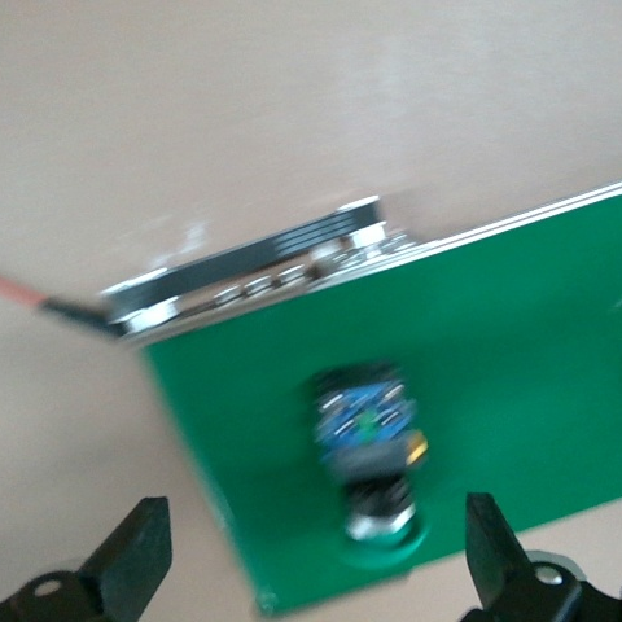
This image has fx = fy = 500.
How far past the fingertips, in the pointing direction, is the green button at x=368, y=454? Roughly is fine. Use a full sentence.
The green button at x=368, y=454 lies ahead of the gripper tips, along the gripper axis, by 5 cm.
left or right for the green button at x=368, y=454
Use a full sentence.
To line up with the green button at x=368, y=454, the gripper must shift right.
